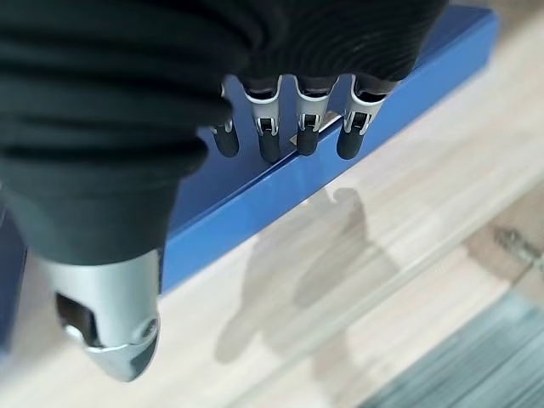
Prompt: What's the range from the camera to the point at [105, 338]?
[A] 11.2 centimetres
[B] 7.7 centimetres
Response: B

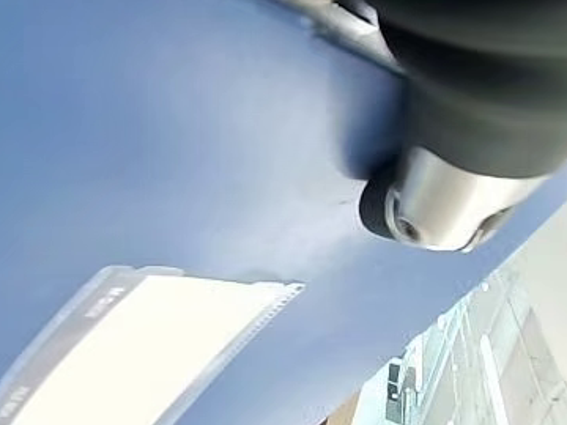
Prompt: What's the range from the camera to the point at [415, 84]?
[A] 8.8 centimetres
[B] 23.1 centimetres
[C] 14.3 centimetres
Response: A

